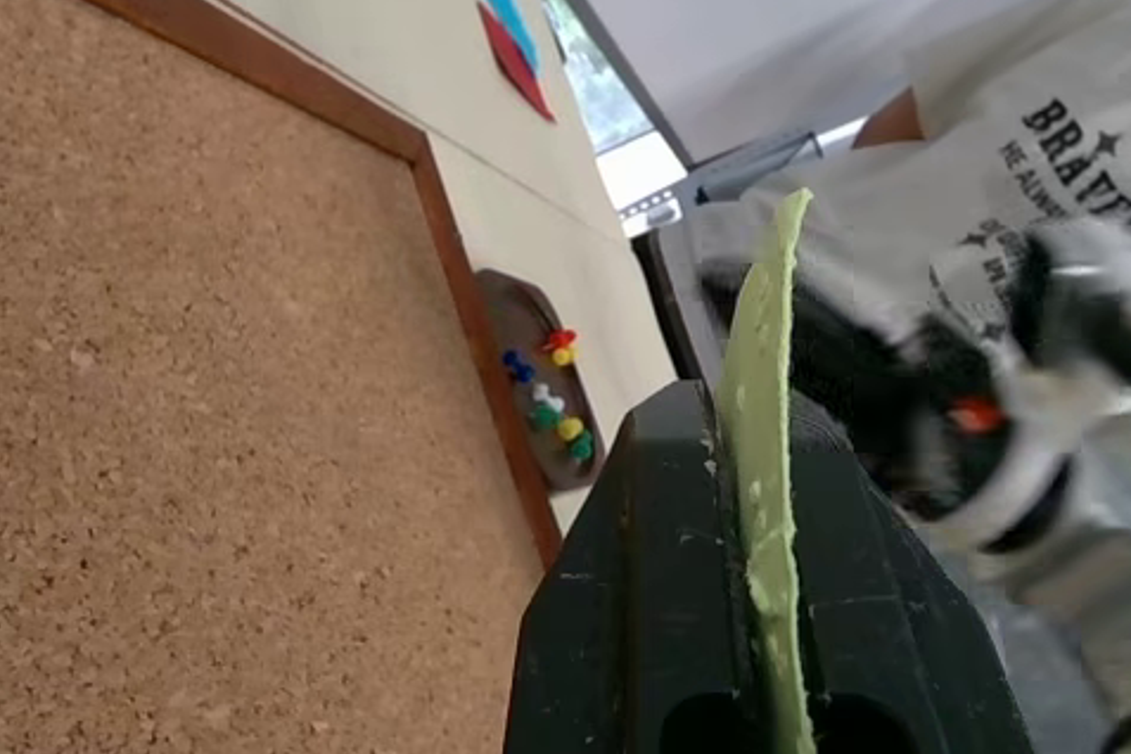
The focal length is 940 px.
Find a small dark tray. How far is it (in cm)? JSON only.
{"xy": [522, 316], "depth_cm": 37.7}
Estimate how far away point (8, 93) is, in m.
0.16
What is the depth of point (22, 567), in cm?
12.7
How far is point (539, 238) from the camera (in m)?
0.47
